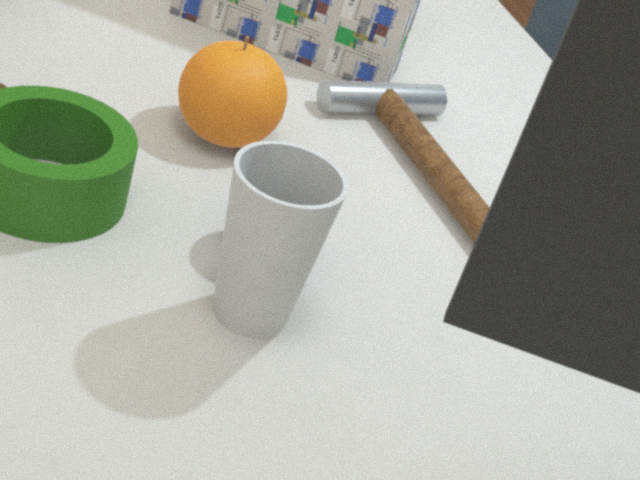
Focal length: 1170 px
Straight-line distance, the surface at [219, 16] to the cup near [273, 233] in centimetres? 41.3
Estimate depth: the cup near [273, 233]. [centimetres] 64.8
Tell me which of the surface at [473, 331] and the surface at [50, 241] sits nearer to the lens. surface at [473, 331]
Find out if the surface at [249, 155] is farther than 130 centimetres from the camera no
